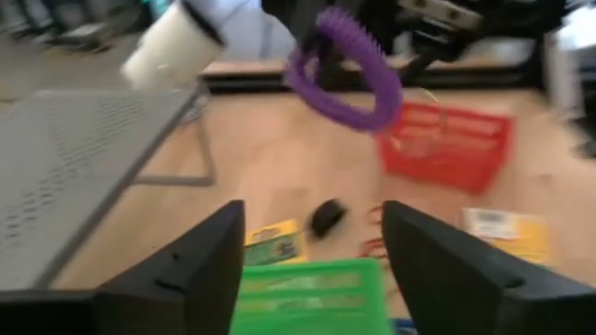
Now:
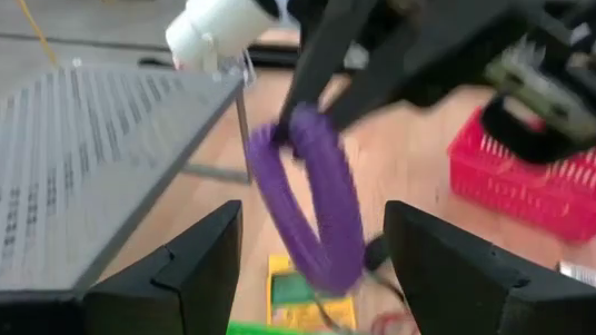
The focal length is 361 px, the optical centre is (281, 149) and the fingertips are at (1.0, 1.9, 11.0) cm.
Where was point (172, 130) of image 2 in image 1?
[135, 139]
